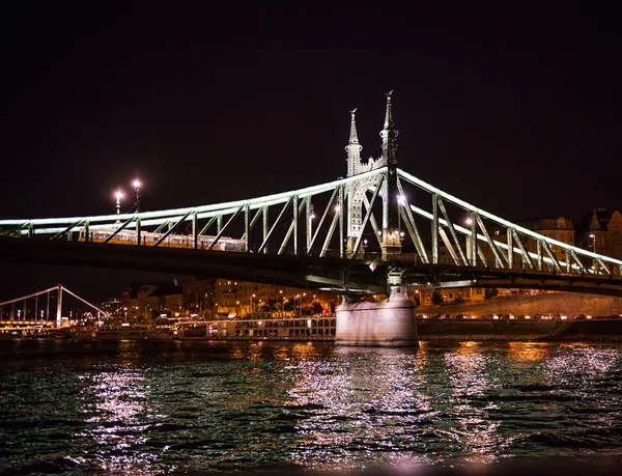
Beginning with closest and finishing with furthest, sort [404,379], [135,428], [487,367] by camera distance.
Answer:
[135,428] → [404,379] → [487,367]

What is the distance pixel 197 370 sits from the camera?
144 ft

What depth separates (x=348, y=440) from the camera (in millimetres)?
16078

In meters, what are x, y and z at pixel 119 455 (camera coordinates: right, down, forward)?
(-3.81, 4.34, 14.80)

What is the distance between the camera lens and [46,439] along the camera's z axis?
57.8ft

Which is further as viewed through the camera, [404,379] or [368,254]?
[368,254]

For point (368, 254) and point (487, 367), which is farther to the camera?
point (368, 254)

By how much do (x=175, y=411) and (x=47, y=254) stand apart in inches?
1621

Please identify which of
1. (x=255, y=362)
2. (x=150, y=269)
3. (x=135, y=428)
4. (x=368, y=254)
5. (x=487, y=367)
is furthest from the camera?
(x=368, y=254)

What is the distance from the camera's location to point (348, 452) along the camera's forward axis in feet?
47.3

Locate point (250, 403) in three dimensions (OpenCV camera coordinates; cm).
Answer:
(-201, 550, 2462)

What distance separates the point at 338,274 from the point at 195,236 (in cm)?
1827

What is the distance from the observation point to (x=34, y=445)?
16.6m

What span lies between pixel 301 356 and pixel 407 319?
16474 mm

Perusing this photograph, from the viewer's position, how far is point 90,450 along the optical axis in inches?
617

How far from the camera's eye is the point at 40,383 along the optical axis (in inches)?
1446

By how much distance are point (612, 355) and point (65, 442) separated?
46.5 m

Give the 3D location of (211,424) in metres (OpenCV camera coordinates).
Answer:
(-2.56, 4.83, 19.23)

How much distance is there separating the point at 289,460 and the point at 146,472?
2.58 metres

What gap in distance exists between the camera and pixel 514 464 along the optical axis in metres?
12.6

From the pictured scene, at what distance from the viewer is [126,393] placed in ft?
95.9

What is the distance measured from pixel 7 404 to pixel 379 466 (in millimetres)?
17778

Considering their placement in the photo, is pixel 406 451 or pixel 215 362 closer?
pixel 406 451
